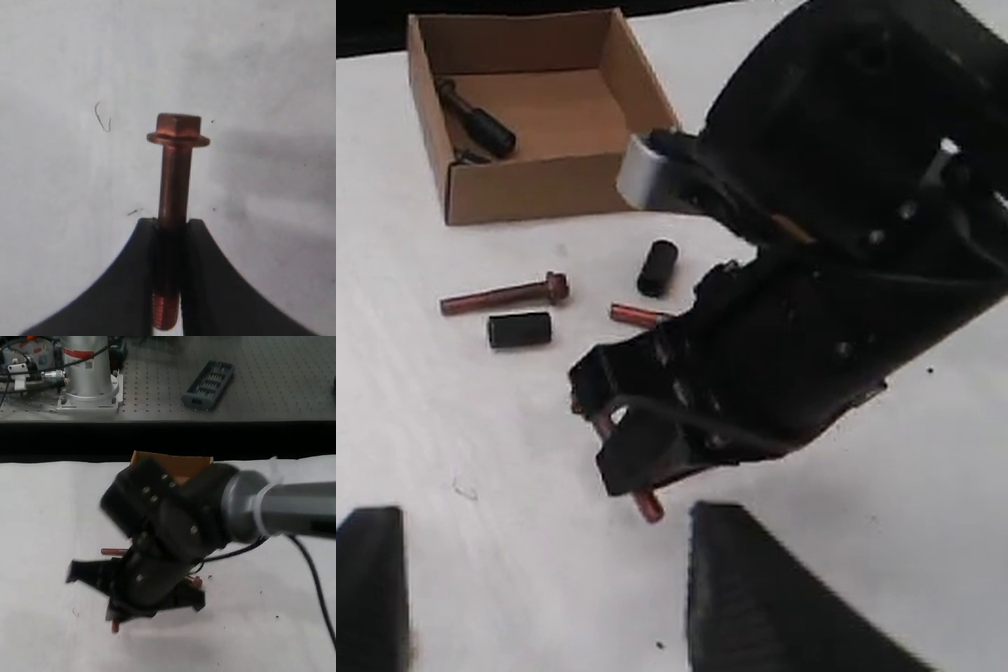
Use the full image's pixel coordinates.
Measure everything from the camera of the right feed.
Input: Teleop here, how wide is the cardboard box at (558, 193) so I can set the jaws in inches? Just the number.
Output: 6.3
Input: How far do you reckon the loose bolt at (501, 300) is from the cardboard box at (558, 193) in inches? Just the number.
Output: 3.3
